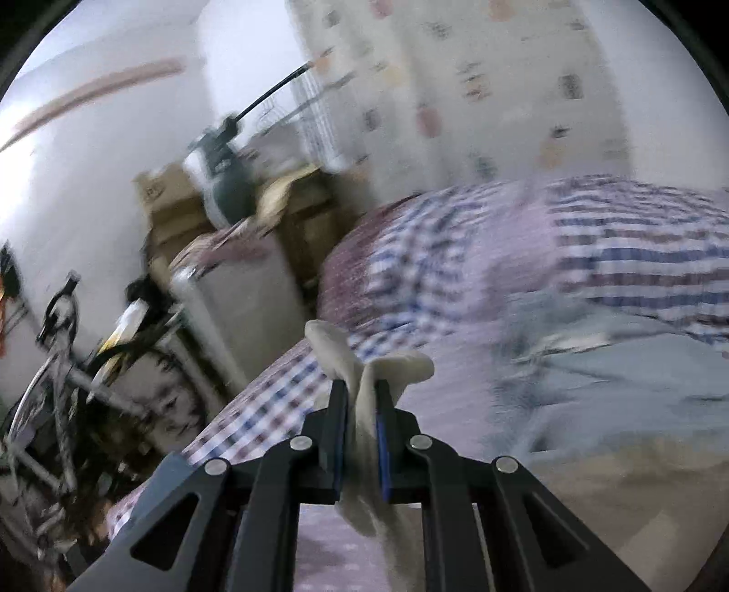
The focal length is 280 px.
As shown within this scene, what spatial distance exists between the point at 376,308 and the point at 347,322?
0.078 meters

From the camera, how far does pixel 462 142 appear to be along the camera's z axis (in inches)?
32.51

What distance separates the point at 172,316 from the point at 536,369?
1.421 metres

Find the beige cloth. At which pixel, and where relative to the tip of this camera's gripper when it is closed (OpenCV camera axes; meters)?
[365, 378], offset (0.001, -0.012, -0.020)

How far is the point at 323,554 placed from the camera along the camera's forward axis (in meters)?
0.255

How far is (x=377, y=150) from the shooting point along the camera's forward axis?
1.023 meters

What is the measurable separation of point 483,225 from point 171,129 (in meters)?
1.883

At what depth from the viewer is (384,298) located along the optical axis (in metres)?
0.667

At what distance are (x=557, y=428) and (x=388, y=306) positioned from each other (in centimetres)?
46.9

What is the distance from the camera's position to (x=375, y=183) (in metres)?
1.124

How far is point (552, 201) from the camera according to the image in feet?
1.578

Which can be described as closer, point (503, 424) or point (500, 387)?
point (503, 424)

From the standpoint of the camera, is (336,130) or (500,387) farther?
(336,130)

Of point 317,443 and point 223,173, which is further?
point 223,173

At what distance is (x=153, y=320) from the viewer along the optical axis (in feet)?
3.675

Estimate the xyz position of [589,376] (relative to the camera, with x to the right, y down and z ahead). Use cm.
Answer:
(37.1, 9.8, 33.1)

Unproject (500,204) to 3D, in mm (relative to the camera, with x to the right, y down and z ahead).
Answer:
(357, -282, 607)

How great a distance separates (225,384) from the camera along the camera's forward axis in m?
1.256
